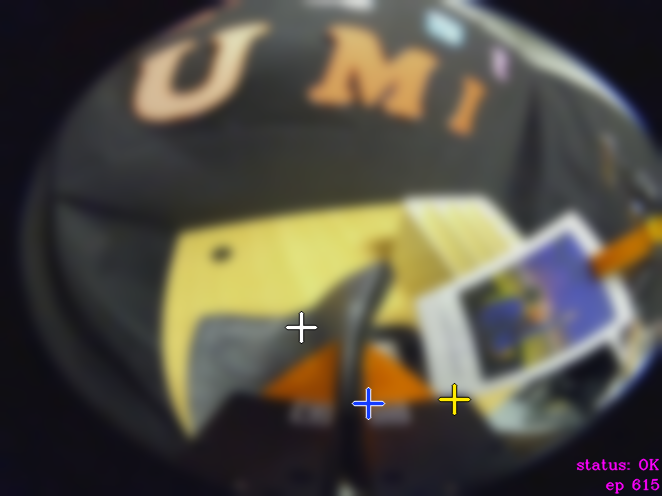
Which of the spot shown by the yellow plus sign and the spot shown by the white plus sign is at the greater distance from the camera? The spot shown by the white plus sign.
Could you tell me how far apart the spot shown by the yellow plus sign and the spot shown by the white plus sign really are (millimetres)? ~321 millimeters.
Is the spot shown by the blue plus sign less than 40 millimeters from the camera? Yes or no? No.
